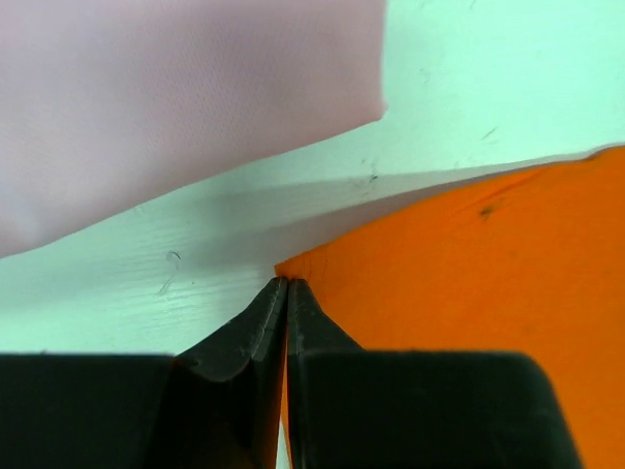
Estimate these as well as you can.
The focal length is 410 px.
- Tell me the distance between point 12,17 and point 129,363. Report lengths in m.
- 0.11 meters
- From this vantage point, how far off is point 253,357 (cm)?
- 8 centimeters
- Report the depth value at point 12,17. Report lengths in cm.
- 10 centimeters
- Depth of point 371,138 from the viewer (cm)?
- 18 centimeters
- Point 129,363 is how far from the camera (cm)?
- 3 centimeters
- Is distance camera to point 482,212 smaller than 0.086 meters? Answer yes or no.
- no
